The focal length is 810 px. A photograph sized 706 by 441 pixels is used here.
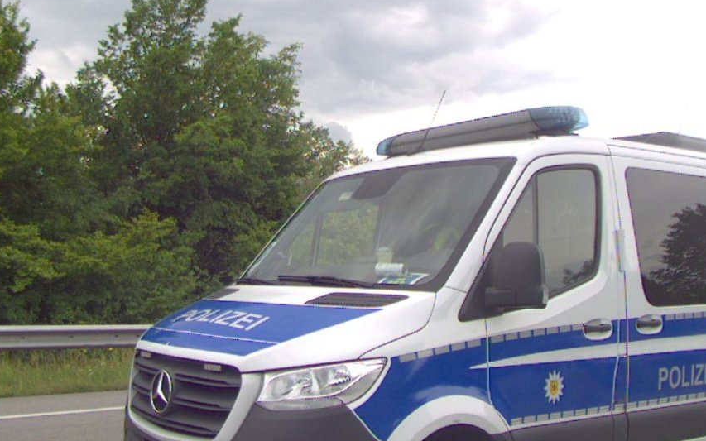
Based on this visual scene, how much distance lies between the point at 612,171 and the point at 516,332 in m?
1.21

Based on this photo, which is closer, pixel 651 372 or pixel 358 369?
pixel 358 369

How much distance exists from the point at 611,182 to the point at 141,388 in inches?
112

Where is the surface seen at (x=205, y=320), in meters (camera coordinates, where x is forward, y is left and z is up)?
(3.92, 0.73, -0.47)

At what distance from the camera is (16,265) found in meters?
13.9

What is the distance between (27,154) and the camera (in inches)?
647

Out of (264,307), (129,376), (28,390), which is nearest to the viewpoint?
(264,307)

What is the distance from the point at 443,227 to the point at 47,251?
38.2 ft

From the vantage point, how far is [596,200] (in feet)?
15.6

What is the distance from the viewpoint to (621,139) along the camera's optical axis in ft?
18.8

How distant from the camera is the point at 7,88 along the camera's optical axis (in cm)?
1651

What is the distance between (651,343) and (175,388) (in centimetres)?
283

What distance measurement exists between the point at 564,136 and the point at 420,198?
1.47 metres

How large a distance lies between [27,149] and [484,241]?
14082mm

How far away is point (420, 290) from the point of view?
19.0ft

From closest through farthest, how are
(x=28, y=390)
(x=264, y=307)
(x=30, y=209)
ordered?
(x=264, y=307), (x=28, y=390), (x=30, y=209)

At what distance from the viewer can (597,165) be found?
15.8 feet

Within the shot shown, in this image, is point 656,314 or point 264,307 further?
point 656,314

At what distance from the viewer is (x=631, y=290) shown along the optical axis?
4.84 m

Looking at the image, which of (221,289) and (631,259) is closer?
(221,289)

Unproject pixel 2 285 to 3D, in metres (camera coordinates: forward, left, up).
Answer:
(16.30, 7.38, -1.30)

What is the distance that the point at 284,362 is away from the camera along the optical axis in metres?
3.53

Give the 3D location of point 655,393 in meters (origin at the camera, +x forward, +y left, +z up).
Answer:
(5.05, -1.77, -0.99)
